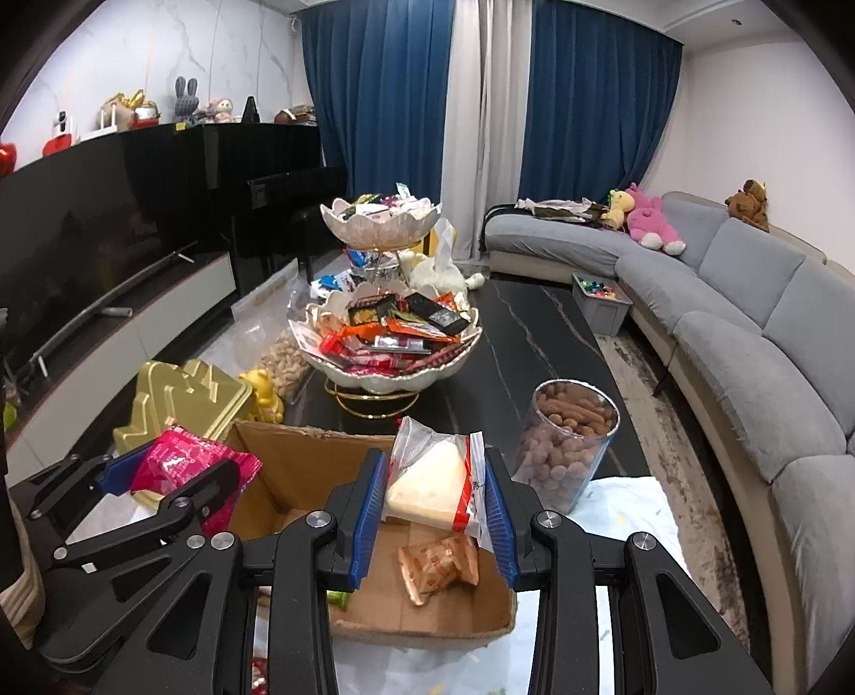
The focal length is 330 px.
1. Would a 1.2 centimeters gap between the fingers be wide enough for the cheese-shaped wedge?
No.
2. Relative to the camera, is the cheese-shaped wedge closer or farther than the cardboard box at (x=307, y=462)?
Closer.
